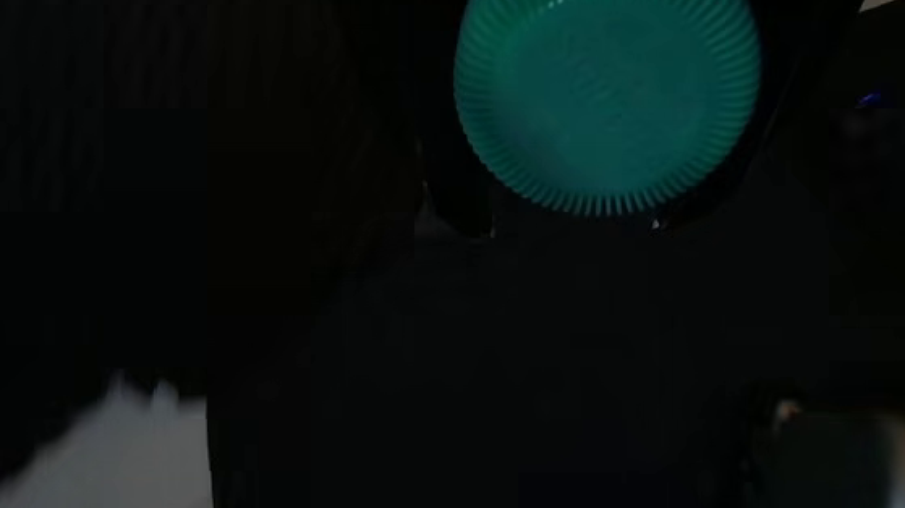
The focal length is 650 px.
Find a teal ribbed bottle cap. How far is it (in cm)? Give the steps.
Location: (606, 75)
Edge pixels: (457, 58), (758, 58)
Size in pixels = 758 - 457 = 301 px
Real size ~ 3.3 cm
Distance from the camera = focal length * real size / size in pixels = 650 * 3.3 / 301 = 7.1 cm
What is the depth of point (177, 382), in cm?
69.1
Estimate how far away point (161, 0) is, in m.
0.476
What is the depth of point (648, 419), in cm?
58.0
